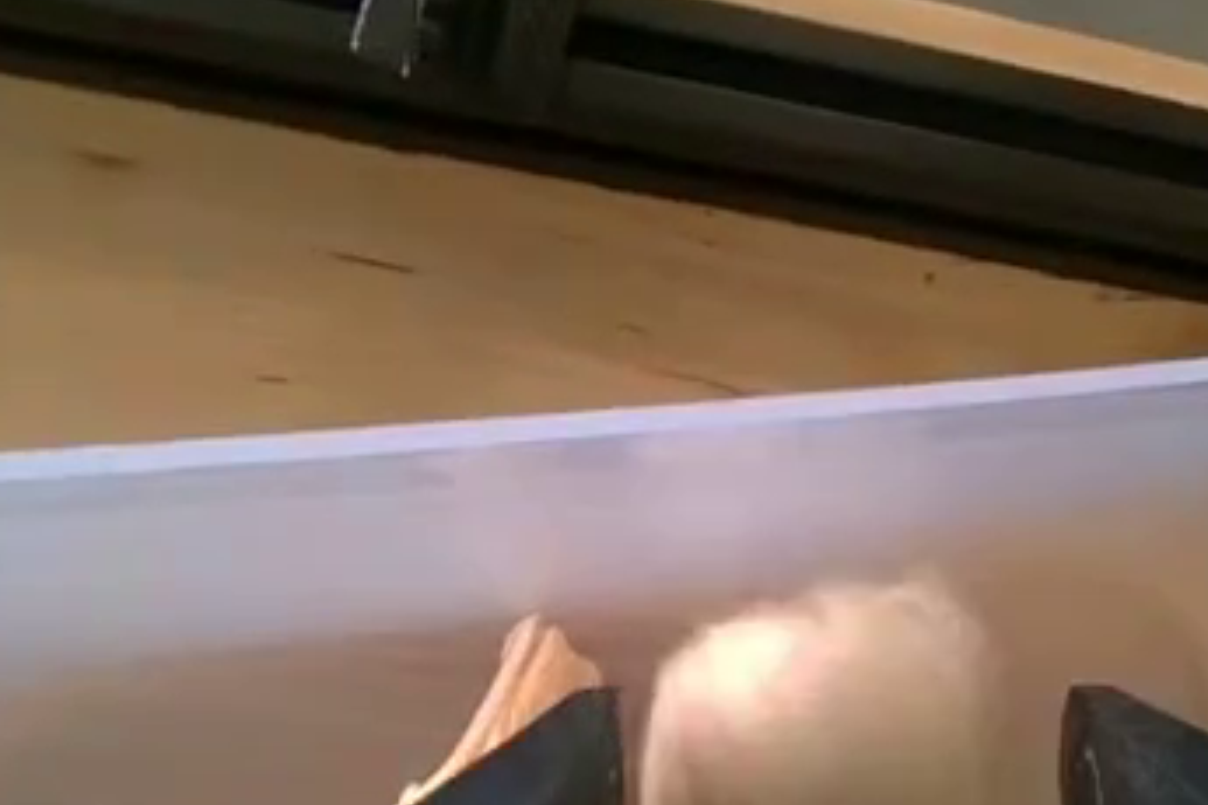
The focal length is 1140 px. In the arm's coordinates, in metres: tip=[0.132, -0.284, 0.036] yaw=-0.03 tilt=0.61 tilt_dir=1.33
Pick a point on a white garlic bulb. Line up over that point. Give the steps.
White garlic bulb: at (824, 789)
Spot straight below the gripper: (803, 755)
Error right in the image ≈ 0.003 m
Error up in the image ≈ -0.004 m
Image right, in the arm's axes = (cos(yaw), sin(yaw)) = (cos(-0.03), sin(-0.03)) = (1.000, -0.030)
Image up, in the arm's axes = (-sin(yaw), cos(yaw)) = (0.030, 1.000)
Move = error right * image right + error up * image up = 0.003 * (1.000, -0.030) + (-0.004) * (0.030, 1.000) = (0.003, -0.004) m
Goal = tip + move = (0.132, -0.284) + (0.003, -0.004) = (0.135, -0.288) m
Length of the move = sqrt(0.003^2 + (-0.004)^2) = 0.005 m
Already lined up (within 0.02 m)? 0.005 < 0.02, so yes
